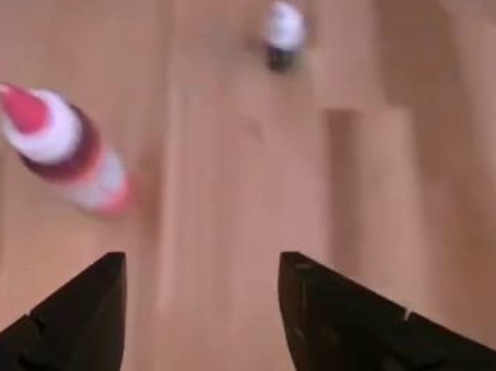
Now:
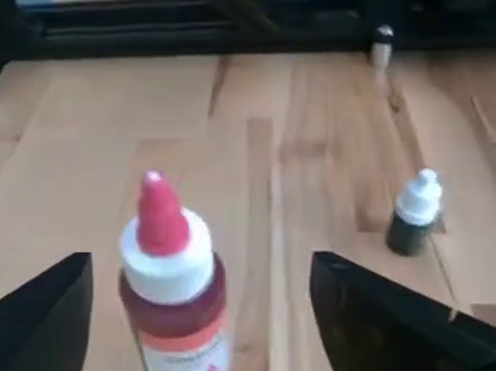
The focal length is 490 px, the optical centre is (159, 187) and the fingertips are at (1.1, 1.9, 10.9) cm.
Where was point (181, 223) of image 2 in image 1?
[43, 109]
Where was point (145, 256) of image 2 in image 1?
[25, 136]
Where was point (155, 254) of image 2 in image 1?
[32, 134]
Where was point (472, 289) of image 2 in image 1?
[327, 94]
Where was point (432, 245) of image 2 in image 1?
[303, 59]
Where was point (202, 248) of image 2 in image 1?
[65, 120]
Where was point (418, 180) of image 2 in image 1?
[279, 14]
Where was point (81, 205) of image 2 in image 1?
[11, 46]
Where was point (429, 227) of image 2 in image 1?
[294, 49]
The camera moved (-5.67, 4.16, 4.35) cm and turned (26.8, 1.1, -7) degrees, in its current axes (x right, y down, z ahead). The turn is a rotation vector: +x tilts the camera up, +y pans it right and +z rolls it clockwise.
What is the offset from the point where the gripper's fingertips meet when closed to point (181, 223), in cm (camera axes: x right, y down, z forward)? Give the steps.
Same point in image 1: (43, 109)
Lens distortion: small
Without the rotation = (43, 109) rotated by (-26.8, -1.1, 7) degrees = (25, 328)
Disparity in x = 25 - 181 = -156 px
Pixels from centre = 25 - 159 = -134 px
Depth = (focal length · move right - pixels from centre · move ahead) / disparity = (490 · (-5.67) - (-134) · 4.35) / (-156) = (-2778.3 - (-582.9)) / (-156) = -2195.4 / (-156) = 14.1 cm
Right of the camera = (x - centre x) · depth / focal length = (181 - 159) · 14.1 / 490 = 0.6 cm
Down from the camera = (y - centre y) · depth / focal length = (223 - 187) · 14.1 / 490 = 1.0 cm
From the fingertips = (right, down, depth) - fingertips = (0.6, 1.0, 14.1) - (1.1, 1.9, 10.9) = (-0.5, -0.9, 3.2) cm
Is that point where the fingertips would close? no
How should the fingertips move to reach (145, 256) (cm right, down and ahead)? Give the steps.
Same point in image 1: (25, 136)
Lens distortion: small
Without the rotation = (25, 136) rotated by (-26.8, -1.1, 7) degrees = (0, 355)
Disparity in x = 0 - 145 = -145 px
Pixels from centre = 0 - 159 = -159 px
Depth = (focal length · move right - pixels from centre · move ahead) / disparity = (490 · (-5.67) - (-159) · 4.35) / (-145) = (-2778.3 - (-691.65)) / (-145) = -2086.65 / (-145) = 14.4 cm
Right of the camera = (x - centre x) · depth / focal length = (145 - 159) · 14.4 / 490 = -0.4 cm
Down from the camera = (y - centre y) · depth / focal length = (256 - 187) · 14.4 / 490 = 2.0 cm
From the fingertips = (right, down, depth) - fingertips = (-0.4, 2.0, 14.4) - (1.1, 1.9, 10.9) = (-1.5, 0.1, 3.5) cm
Is that point where the fingertips would close? no
